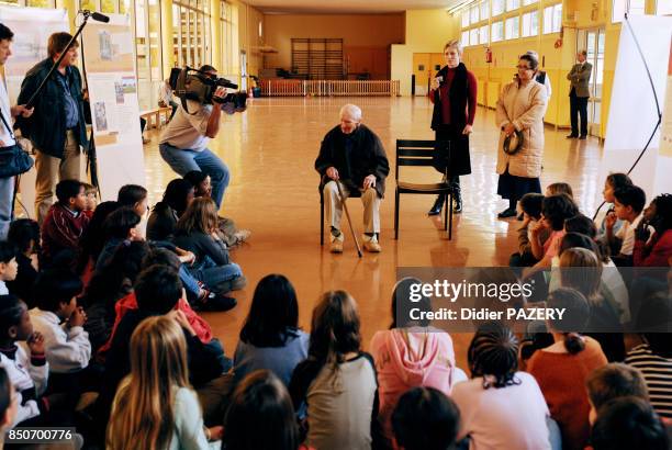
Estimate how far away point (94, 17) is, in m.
5.457
